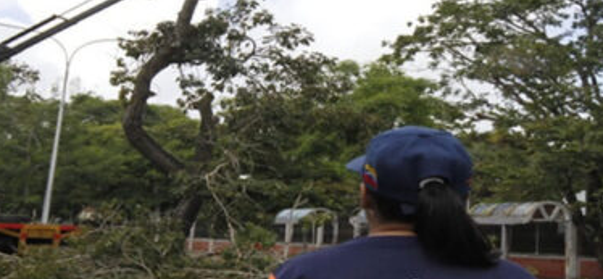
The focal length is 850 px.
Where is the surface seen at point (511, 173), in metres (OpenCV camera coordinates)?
(5.75, 0.93, 23.45)

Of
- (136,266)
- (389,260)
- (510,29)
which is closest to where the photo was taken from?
(389,260)

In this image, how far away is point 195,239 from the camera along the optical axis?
3802 cm

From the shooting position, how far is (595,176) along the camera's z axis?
23907mm

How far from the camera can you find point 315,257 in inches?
74.7

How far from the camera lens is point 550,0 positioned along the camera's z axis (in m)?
26.0

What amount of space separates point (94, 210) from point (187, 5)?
171 inches

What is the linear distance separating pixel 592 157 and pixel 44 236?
1365 centimetres

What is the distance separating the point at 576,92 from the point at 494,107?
8.54ft

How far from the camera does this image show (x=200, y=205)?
16797 mm

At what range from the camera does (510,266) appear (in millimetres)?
1961

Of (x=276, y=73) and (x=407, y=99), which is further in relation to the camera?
(x=407, y=99)

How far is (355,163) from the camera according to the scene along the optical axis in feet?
7.08

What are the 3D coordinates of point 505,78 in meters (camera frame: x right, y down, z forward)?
(5.93, -1.78, 24.94)

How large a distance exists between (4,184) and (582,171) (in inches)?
902

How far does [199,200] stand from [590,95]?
12420 mm

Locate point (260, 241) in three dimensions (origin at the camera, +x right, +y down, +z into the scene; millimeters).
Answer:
(-683, 1683, 14129)

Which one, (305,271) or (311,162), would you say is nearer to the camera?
(305,271)

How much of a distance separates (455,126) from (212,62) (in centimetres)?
1086

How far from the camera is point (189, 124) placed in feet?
74.2

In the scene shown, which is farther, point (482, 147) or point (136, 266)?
point (482, 147)

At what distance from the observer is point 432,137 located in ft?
6.40

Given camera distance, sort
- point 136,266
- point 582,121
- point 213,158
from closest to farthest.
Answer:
point 136,266 → point 213,158 → point 582,121
